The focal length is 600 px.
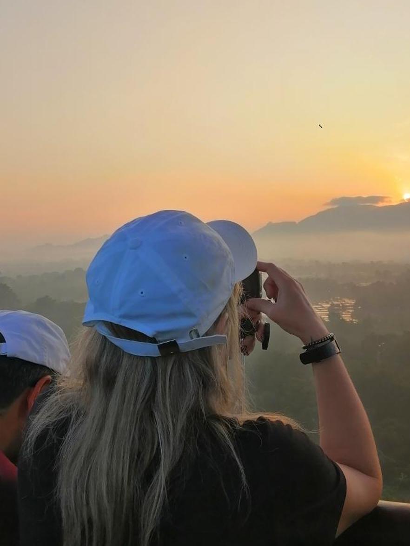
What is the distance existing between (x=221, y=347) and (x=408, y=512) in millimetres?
647

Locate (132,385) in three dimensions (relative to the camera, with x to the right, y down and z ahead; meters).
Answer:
(-0.11, 0.17, 0.91)

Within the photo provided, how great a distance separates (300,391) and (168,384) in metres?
2.51

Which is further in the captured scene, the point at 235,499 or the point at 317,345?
the point at 317,345

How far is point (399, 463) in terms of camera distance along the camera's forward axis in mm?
3502

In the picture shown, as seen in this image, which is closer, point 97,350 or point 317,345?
point 97,350

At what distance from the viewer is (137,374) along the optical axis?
0.91 meters

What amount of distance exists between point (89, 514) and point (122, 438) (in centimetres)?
12

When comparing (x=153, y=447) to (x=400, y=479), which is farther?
(x=400, y=479)

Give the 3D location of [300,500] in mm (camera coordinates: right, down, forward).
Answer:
(140, 337, 905)

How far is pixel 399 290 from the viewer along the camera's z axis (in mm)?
4887

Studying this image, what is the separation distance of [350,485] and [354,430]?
16cm

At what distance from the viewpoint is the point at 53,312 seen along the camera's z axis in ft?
14.0

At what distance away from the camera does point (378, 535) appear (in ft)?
4.23

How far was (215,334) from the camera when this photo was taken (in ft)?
3.22

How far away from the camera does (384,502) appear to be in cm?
135

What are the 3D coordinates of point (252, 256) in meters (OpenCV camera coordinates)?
(0.10, -0.03, 1.27)

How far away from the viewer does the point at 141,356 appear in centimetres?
92

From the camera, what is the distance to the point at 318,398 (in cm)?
122

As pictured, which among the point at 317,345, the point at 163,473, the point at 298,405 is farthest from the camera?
the point at 298,405

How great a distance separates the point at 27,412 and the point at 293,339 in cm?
68

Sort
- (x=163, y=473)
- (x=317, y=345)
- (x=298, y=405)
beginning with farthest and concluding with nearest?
(x=298, y=405) → (x=317, y=345) → (x=163, y=473)

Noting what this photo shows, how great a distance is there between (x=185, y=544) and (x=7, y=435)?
0.73m
